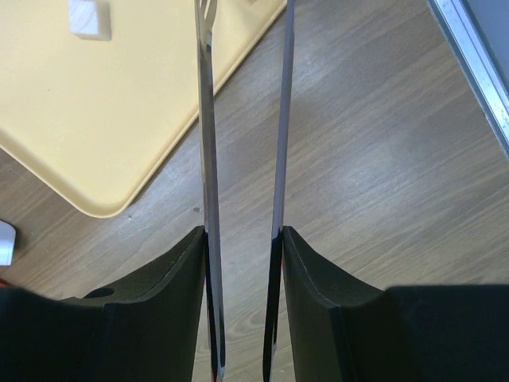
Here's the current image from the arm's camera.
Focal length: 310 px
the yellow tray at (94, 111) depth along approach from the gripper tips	150mm
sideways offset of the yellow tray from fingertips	135mm to the left
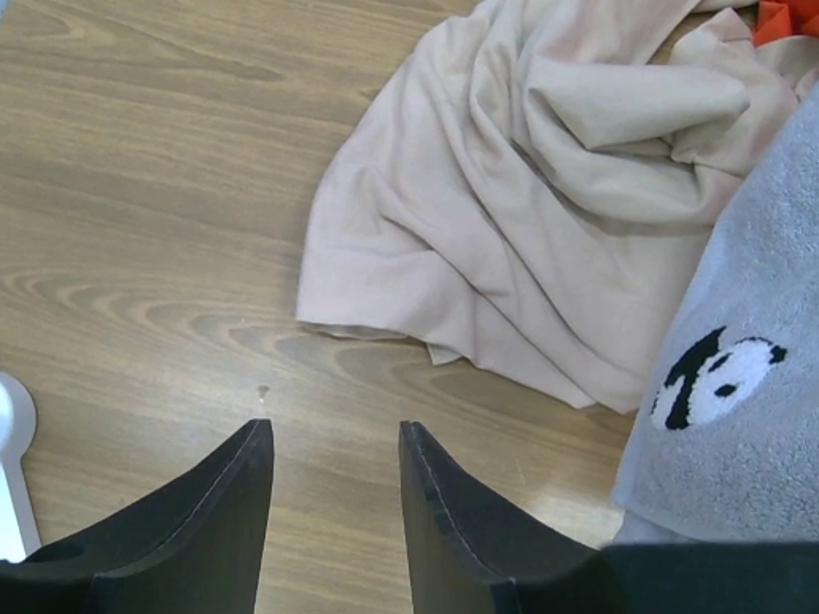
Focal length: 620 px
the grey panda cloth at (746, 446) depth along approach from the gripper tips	16mm
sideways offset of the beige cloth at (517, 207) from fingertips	95mm to the right
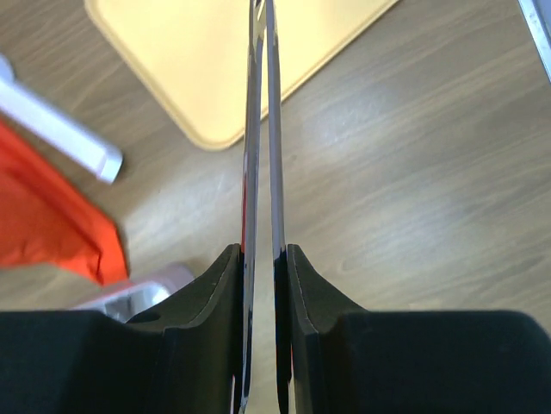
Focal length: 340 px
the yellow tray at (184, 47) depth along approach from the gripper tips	269mm
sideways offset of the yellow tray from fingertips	88mm to the left
